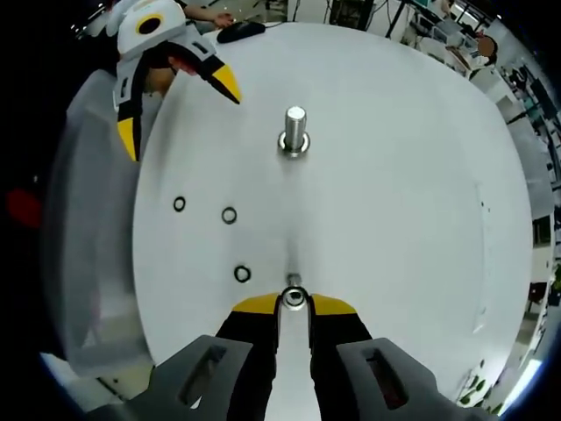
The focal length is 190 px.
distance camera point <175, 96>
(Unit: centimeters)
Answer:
~23.3 centimeters.
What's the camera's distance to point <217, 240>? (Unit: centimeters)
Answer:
~19.6 centimeters.
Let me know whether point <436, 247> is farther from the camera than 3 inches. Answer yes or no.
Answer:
Yes.
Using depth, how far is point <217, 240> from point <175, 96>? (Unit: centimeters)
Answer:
~26.5 centimeters.
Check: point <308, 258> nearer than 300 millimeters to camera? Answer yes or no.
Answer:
Yes.
